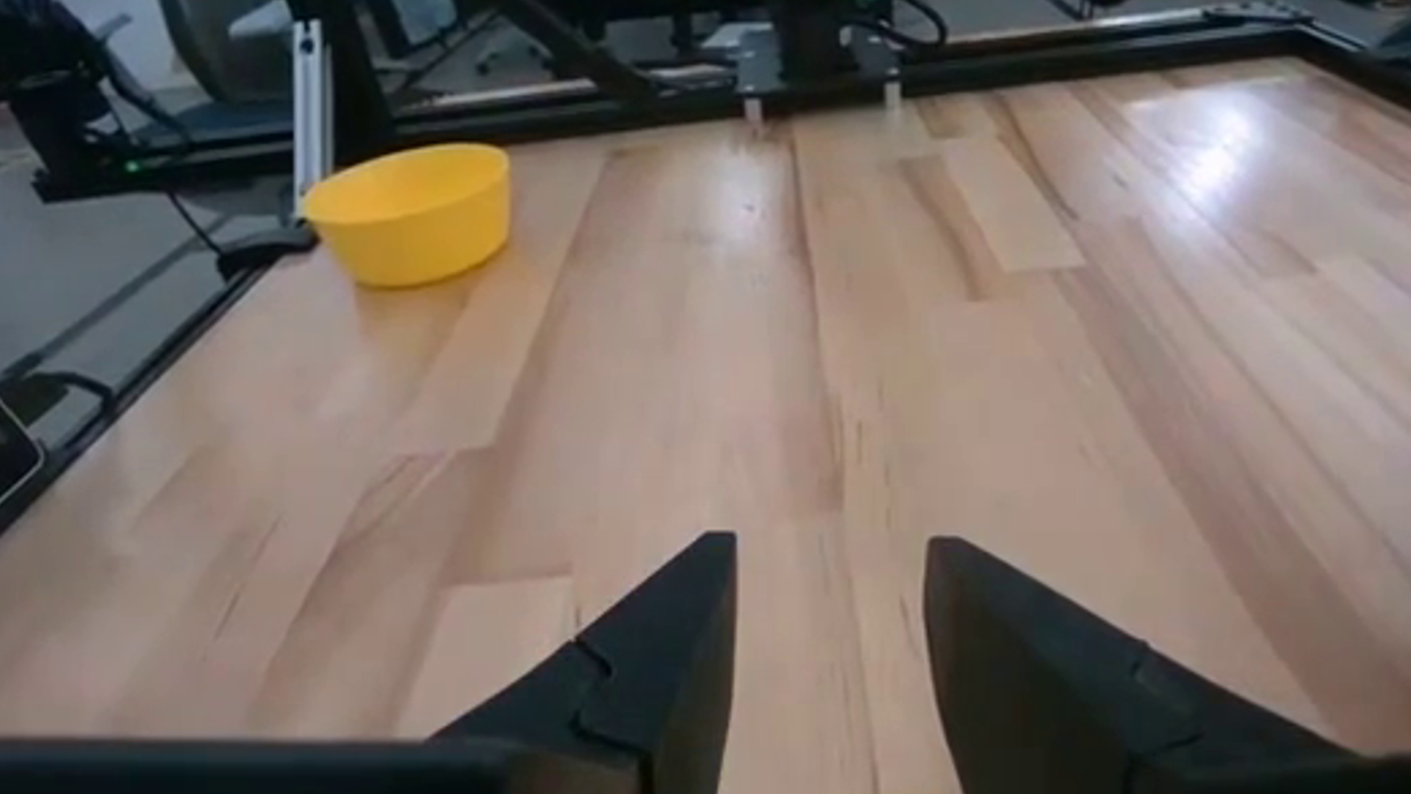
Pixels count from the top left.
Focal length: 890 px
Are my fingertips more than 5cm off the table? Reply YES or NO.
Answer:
YES
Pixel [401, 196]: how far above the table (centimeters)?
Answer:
2.6cm
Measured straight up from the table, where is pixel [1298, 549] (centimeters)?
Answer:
0.0cm
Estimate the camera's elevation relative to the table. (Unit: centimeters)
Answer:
20.6cm
